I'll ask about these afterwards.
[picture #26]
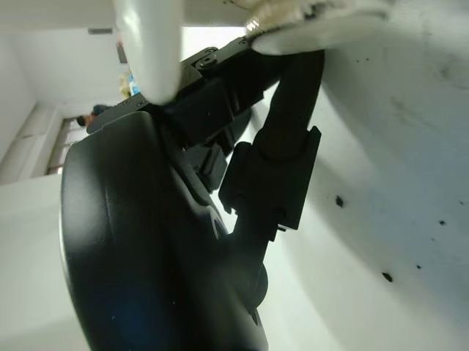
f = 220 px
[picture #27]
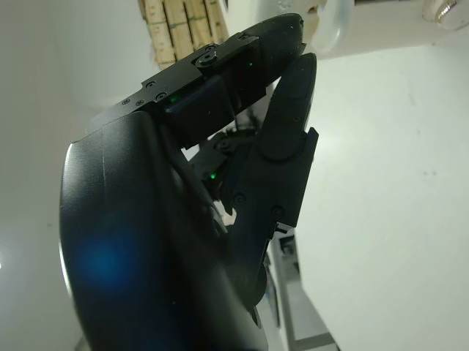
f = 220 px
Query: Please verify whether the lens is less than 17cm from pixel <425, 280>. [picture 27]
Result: no
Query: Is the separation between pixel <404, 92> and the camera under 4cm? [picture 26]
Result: no
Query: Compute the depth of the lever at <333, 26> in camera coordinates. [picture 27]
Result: approx. 11.0cm
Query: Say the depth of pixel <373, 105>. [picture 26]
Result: approx. 8.2cm
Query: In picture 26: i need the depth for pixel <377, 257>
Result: approx. 9.6cm
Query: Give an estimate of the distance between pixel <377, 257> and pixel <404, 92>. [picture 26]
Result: approx. 6.9cm
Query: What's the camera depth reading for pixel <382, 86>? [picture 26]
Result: approx. 7.7cm
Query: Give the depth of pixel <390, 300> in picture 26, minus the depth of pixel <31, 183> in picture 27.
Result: -222.3cm
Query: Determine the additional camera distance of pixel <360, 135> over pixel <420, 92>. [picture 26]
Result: approx. 2.2cm
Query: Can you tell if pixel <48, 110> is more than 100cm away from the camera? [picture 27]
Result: yes
